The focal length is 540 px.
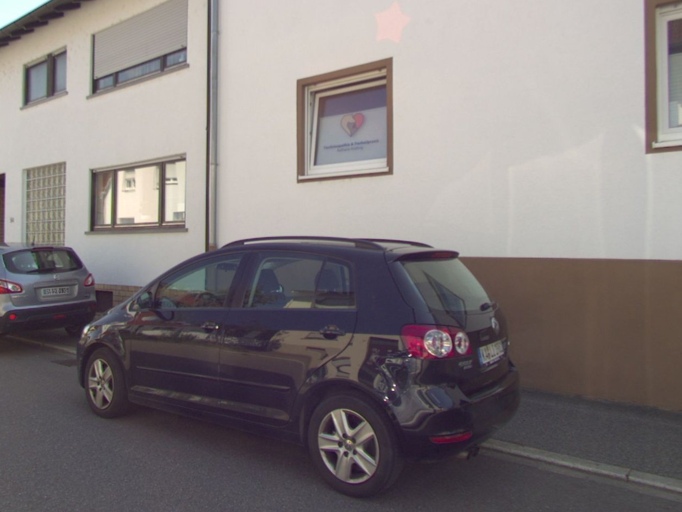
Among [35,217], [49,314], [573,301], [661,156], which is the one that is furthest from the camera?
[35,217]

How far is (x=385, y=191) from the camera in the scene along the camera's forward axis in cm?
668

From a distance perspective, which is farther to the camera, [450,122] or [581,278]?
[450,122]

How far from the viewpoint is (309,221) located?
728 cm

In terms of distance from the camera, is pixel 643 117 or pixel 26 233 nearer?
pixel 643 117

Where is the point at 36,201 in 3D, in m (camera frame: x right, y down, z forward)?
(-7.29, -1.27, 12.16)

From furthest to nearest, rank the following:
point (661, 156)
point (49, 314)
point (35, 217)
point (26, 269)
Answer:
point (35, 217) → point (26, 269) → point (49, 314) → point (661, 156)

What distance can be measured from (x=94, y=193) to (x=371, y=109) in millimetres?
6589

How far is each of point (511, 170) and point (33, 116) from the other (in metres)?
11.1

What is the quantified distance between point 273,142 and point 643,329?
485cm

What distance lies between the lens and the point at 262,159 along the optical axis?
25.3ft

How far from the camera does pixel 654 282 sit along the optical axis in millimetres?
5235

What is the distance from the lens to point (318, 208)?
7.21 meters

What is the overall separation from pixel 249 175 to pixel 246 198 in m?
0.33

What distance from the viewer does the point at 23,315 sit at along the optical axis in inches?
285

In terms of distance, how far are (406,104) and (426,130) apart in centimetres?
41

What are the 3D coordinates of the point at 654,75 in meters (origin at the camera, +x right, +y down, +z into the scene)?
(2.79, -1.59, 5.21)

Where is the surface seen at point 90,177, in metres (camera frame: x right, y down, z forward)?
(-5.22, -1.60, 10.73)

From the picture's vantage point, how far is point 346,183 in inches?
273

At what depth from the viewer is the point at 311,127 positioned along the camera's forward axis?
24.3 feet

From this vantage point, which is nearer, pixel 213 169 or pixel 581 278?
pixel 581 278

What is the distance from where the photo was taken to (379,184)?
22.0 ft

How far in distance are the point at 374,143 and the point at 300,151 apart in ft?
3.36
